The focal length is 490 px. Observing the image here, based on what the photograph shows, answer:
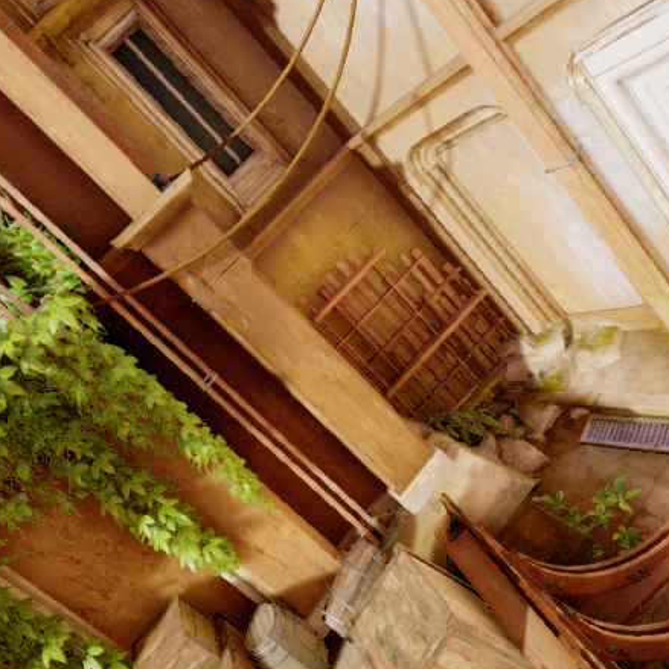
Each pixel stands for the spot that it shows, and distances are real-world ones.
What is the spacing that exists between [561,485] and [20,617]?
6167 millimetres

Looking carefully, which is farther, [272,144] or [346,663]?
[272,144]

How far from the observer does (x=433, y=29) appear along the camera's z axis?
17.3 ft

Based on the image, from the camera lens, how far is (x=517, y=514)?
17.0 feet

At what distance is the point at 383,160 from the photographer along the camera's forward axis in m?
6.76

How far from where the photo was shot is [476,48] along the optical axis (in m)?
4.69

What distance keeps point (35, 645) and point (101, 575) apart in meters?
0.75

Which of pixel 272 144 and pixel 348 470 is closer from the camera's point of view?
pixel 348 470

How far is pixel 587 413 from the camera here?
7130mm

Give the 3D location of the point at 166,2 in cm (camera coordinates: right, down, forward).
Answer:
(-222, -440, 589)

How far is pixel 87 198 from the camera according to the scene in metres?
4.49

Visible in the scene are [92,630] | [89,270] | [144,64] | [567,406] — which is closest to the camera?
[89,270]

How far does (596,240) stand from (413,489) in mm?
3922

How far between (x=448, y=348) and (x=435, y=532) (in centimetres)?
315

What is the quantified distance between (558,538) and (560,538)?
19 millimetres

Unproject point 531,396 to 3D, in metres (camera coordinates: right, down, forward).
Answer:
(2.86, 0.89, 7.77)

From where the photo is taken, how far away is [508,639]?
4135 mm

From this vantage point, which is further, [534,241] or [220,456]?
[534,241]

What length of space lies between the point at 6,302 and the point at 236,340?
7.12 feet

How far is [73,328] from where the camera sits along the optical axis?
157 inches

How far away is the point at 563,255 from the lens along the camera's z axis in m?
7.07

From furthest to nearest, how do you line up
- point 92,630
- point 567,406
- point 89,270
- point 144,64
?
point 567,406 > point 144,64 > point 92,630 > point 89,270

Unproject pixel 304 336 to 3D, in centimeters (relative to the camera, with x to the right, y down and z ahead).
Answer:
(-35, 0, 516)
